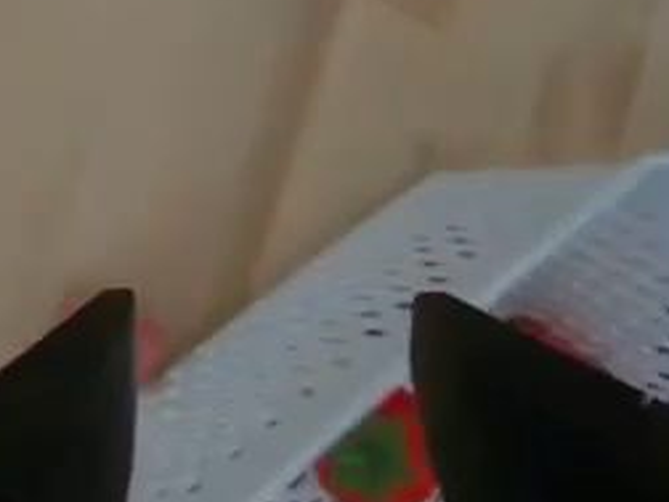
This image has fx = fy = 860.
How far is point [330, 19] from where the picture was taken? 0.267 meters
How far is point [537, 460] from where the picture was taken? 0.080 meters
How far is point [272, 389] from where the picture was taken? 0.211 meters
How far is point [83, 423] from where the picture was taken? 0.075 meters
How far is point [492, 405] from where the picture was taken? 0.088 meters
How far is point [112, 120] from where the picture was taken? 0.230 meters
